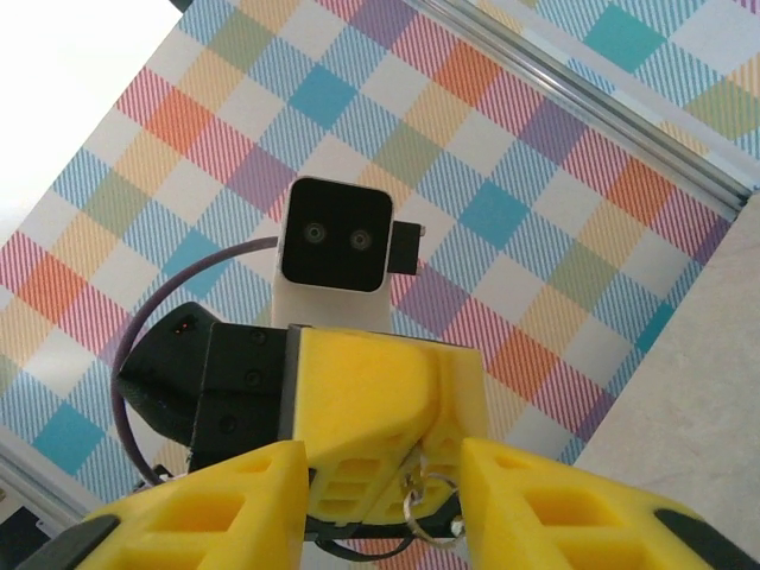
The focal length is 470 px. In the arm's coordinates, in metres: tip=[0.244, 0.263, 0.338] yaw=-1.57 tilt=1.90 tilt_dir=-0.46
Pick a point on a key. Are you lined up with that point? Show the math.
Key: pixel (417, 473)
Where the gripper would land if it went straight down: (381, 462)
Error right in the picture ~ 0.000 m
Error up in the picture ~ 0.014 m (as if seen from straight overhead; perspective puts the point's pixel below the landing spot)
Picture right, in the arm's axes = (cos(yaw), sin(yaw)) = (cos(-1.57), sin(-1.57)) = (0.001, -1.000)
Picture up, in the arm's axes = (-sin(yaw), cos(yaw)) = (1.000, 0.001)
Move = error right * picture right + error up * picture up = 0.000 * (0.001, -1.000) + 0.014 * (1.000, 0.001) = (0.014, 0.000) m
New position = tip + move = (0.244, 0.263) + (0.014, 0.000) = (0.258, 0.263) m
Distance to move = sqrt(0.014**2 + 0.000**2) = 0.014 m
Lined up (within 0.02 m)? 0.014 < 0.02, so yes
